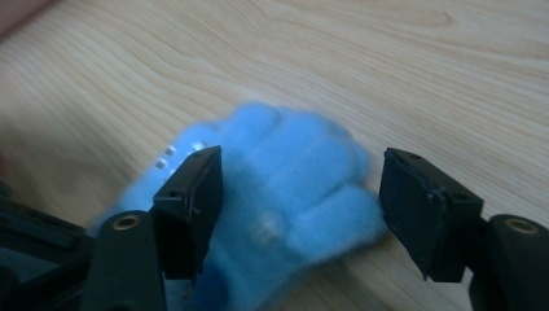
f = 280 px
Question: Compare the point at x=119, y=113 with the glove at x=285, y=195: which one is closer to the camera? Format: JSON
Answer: {"value": "glove at x=285, y=195"}

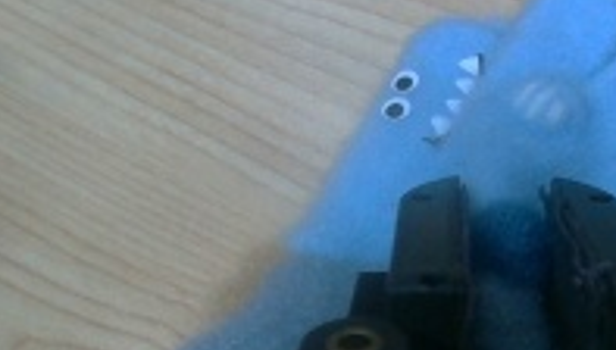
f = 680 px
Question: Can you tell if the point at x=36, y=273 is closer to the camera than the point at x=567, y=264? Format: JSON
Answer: {"value": false}

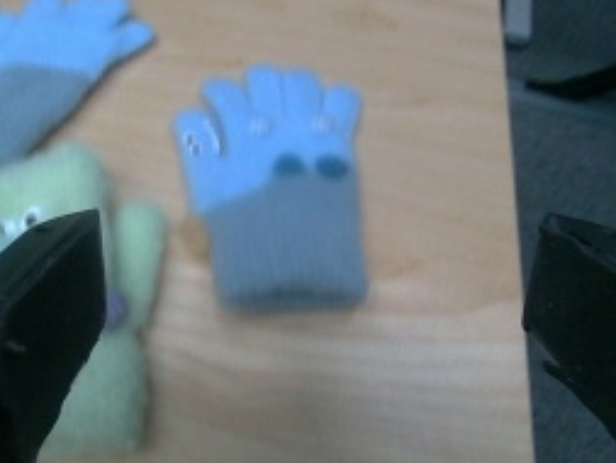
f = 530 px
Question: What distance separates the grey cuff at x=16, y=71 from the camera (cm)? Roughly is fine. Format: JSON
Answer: {"value_cm": 23}

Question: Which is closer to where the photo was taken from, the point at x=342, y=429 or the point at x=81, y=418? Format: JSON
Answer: {"value": "point at x=81, y=418"}

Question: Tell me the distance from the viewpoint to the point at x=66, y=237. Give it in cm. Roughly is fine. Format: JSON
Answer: {"value_cm": 8}

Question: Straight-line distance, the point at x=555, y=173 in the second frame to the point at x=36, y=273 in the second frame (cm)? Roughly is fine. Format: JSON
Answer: {"value_cm": 10}

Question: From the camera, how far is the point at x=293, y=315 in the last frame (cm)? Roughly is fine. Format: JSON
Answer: {"value_cm": 19}

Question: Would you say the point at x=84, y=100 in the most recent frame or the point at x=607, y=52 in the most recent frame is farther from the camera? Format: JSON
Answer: {"value": "point at x=607, y=52 in the most recent frame"}

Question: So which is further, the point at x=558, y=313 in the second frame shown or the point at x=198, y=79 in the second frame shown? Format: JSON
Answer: {"value": "point at x=198, y=79 in the second frame shown"}

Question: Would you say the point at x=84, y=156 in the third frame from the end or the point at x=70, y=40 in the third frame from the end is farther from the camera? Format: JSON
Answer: {"value": "point at x=70, y=40 in the third frame from the end"}

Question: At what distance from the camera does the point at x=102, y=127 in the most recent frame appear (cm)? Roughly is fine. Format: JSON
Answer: {"value_cm": 23}

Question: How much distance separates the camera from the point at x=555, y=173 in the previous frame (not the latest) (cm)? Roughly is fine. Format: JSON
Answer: {"value_cm": 10}

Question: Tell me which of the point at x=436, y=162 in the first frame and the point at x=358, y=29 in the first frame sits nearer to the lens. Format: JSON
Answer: {"value": "point at x=436, y=162 in the first frame"}

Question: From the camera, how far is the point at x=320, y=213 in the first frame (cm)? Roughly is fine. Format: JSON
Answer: {"value_cm": 10}

